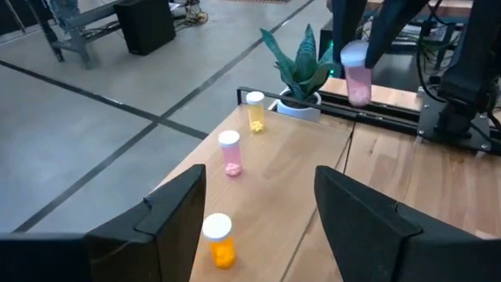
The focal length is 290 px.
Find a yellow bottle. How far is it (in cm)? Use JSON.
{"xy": [217, 223], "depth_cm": 25.9}
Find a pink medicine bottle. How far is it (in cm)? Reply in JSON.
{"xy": [229, 137], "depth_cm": 35.3}
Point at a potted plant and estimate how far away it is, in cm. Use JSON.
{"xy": [305, 71], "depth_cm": 56.8}
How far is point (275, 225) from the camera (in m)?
0.319
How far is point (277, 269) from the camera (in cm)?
28.0
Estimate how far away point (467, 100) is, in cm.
54.1
